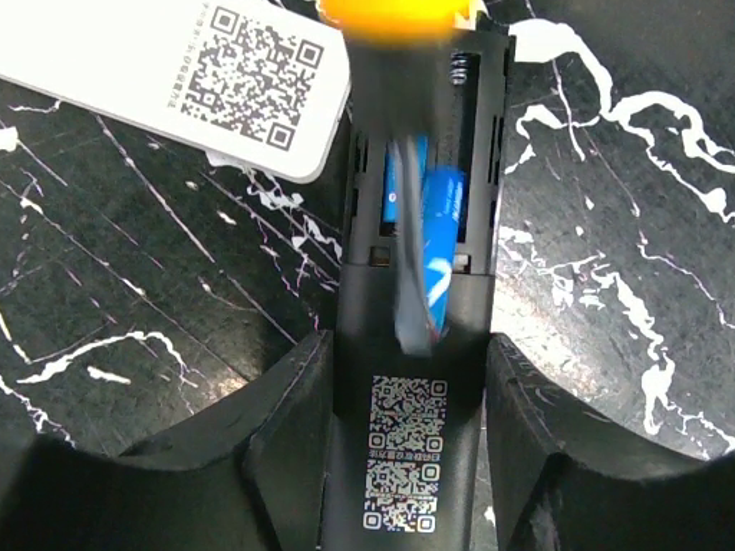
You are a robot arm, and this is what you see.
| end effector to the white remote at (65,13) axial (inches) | 2 |
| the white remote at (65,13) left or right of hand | left |
